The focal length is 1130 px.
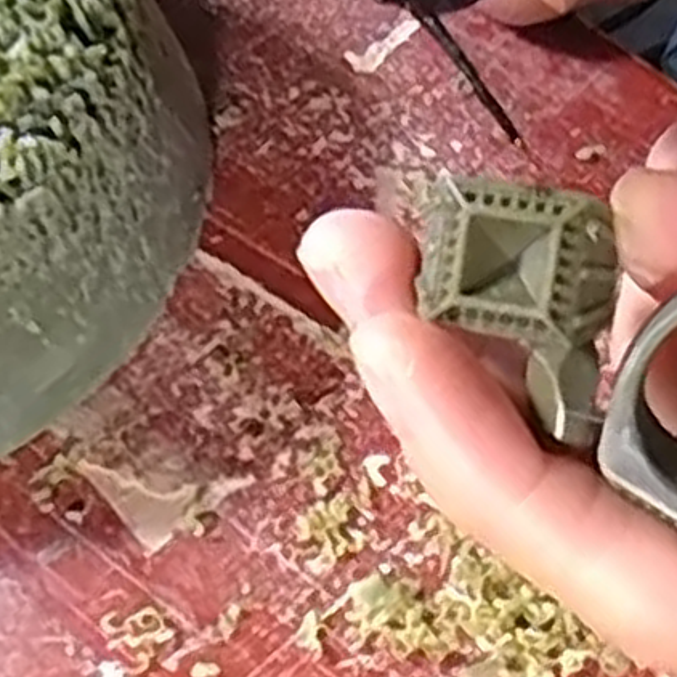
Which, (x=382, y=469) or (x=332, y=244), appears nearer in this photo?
(x=332, y=244)

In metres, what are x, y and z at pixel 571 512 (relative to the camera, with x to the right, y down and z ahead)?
(0.023, 0.017, 0.113)

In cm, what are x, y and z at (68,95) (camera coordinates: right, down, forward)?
(-3.8, -3.5, 16.5)

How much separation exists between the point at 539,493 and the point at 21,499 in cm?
9.8

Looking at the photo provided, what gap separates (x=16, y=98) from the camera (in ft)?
0.529

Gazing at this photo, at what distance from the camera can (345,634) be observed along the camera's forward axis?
16.9cm

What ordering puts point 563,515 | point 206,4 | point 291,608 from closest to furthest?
point 563,515
point 291,608
point 206,4

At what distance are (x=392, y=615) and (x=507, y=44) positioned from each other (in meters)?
0.110

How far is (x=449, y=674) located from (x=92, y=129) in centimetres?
9.3

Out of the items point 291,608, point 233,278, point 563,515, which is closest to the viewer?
point 563,515

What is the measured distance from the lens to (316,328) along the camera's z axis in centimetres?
19.1

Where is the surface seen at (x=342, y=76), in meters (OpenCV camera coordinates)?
(0.001, -0.050, 0.214)

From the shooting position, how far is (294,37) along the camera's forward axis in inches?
8.61

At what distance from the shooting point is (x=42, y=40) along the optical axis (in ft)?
0.542

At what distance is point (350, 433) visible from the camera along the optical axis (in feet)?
0.598

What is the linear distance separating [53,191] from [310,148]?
2.28 inches

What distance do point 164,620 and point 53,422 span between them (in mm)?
37

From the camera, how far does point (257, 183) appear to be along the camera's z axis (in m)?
0.204

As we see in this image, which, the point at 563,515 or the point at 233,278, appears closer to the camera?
the point at 563,515

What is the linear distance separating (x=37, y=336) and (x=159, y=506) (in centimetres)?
3.2

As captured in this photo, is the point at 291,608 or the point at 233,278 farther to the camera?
the point at 233,278

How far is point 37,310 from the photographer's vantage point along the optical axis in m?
0.170

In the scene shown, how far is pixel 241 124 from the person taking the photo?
0.209 metres
